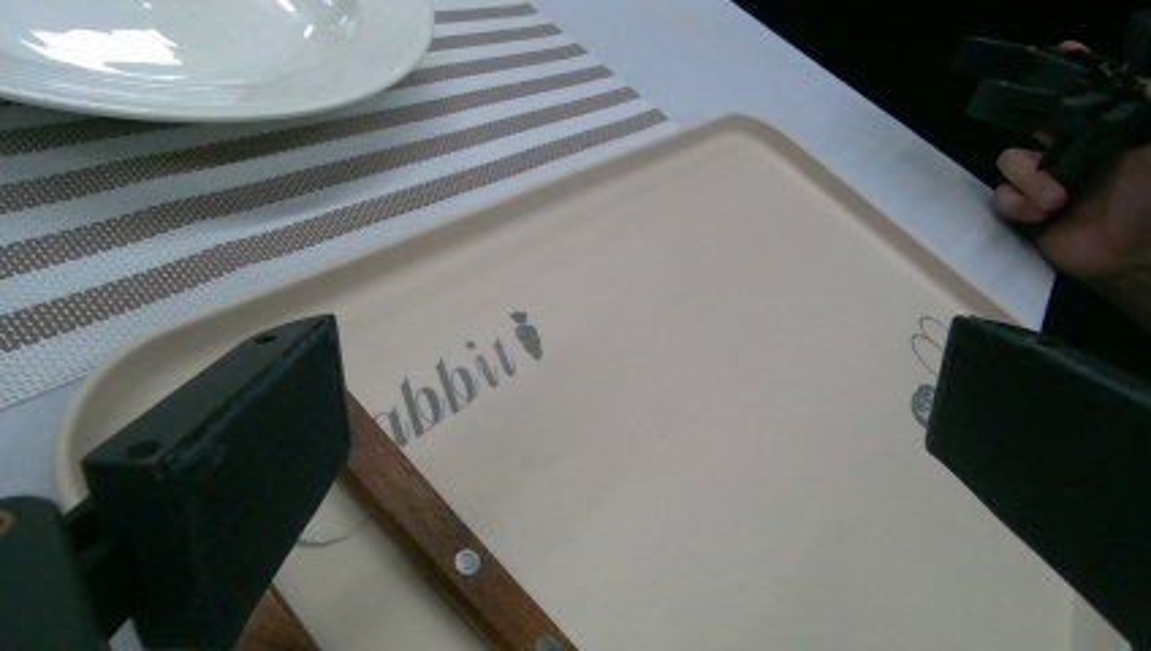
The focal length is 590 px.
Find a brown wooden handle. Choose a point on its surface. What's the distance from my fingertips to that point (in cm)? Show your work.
Where the fingertips would meet: pixel (627, 336), depth ≈ 11.2 cm
Brown wooden handle: pixel (400, 500), depth ≈ 14.2 cm
Ahead = object depth - fingertip depth = 14.2 - 11.2 = 3.0 cm
Right of the fingertips ≈ -5.2 cm
Down from the fingertips ≈ 4.0 cm
Straight-line distance = sqrt(ahead^2 + right^2 + down^2) = sqrt(3.0^2 + (-5.2)^2 + 4.0^2) = 7.2 cm
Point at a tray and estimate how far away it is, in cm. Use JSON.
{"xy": [666, 326], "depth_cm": 23.3}
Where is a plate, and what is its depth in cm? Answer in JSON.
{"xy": [145, 61], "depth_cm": 21.2}
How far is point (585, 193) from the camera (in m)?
0.265
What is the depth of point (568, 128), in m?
0.303
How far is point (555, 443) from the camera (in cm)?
18.2
